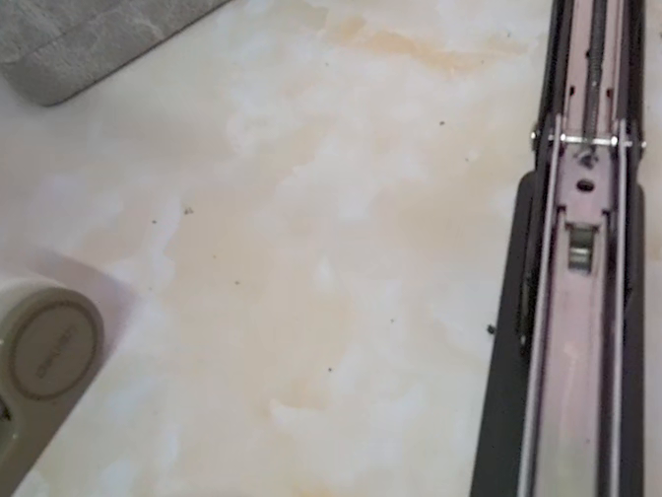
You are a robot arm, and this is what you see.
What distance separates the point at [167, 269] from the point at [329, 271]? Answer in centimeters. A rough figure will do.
about 4 centimeters
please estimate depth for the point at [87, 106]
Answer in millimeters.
about 226 millimeters
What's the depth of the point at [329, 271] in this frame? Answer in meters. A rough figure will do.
about 0.17 meters
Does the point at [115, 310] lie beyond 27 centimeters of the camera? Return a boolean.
false
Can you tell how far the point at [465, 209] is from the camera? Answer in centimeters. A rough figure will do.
about 17 centimeters
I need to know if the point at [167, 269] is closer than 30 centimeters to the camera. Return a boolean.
true
